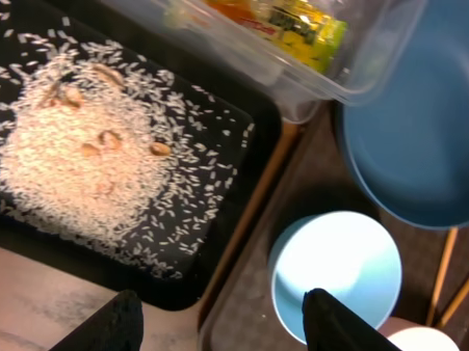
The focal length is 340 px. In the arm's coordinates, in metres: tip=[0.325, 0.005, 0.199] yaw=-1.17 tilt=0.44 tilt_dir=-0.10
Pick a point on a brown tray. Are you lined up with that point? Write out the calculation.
Brown tray: at (249, 346)
Where the gripper would land: (165, 209)
Gap right in the image: about 0.080 m
Gap up in the image: about -0.136 m
Image right, in the arm's axes = (cos(yaw), sin(yaw)) = (cos(-1.17), sin(-1.17)) = (0.390, -0.921)
Image up, in the arm's axes = (-sin(yaw), cos(yaw)) = (0.921, 0.390)
Move = gap right * image right + gap up * image up = 0.080 * (0.390, -0.921) + (-0.136) * (0.921, 0.390) = (-0.094, -0.127) m
Target = tip + move = (0.325, 0.005) + (-0.094, -0.127) = (0.231, -0.122) m
Distance to move = sqrt((-0.094)^2 + (-0.127)^2) = 0.158 m
Lined up (within 0.02 m)? 0.158 >= 0.02, so no
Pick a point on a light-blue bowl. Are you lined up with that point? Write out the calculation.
Light-blue bowl: at (334, 253)
Where the gripper would land: (165, 209)
Gap right in the image: about 0.163 m
Gap up in the image: about -0.046 m
Image right, in the arm's axes = (cos(yaw), sin(yaw)) = (cos(-1.17), sin(-1.17)) = (0.390, -0.921)
Image up, in the arm's axes = (-sin(yaw), cos(yaw)) = (0.921, 0.390)
Move = gap right * image right + gap up * image up = 0.163 * (0.390, -0.921) + (-0.046) * (0.921, 0.390) = (0.021, -0.168) m
Target = tip + move = (0.325, 0.005) + (0.021, -0.168) = (0.346, -0.163) m
Distance to move = sqrt(0.021^2 + (-0.168)^2) = 0.169 m
Lined up (within 0.02 m)? 0.169 >= 0.02, so no
